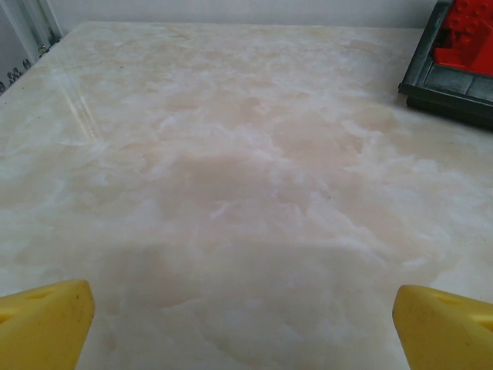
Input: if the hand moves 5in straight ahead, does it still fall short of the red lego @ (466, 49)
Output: yes
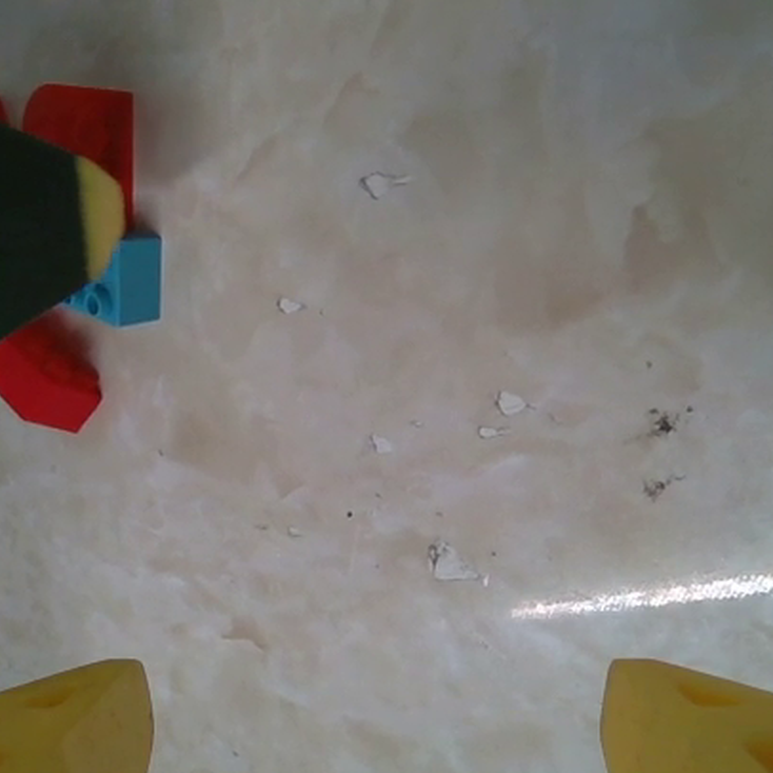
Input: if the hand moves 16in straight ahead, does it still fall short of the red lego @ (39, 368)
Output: no
